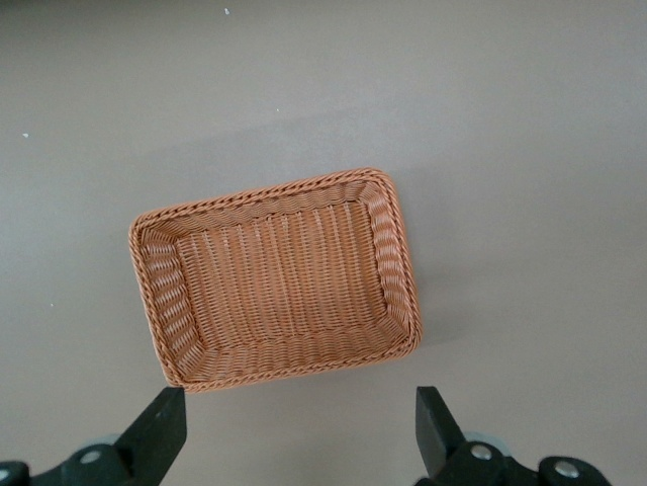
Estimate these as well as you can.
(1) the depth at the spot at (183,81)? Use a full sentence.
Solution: Seen from the camera, the spot at (183,81) lies at a depth of 52.9 cm.
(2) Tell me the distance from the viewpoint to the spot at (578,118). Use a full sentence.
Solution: The z-distance from the camera to the spot at (578,118) is 51.6 cm.
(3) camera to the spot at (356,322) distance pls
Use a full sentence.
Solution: From where the picture was taken, the spot at (356,322) is about 54.9 cm away.
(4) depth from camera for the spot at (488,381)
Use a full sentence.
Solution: From where the picture was taken, the spot at (488,381) is about 55.7 cm away.
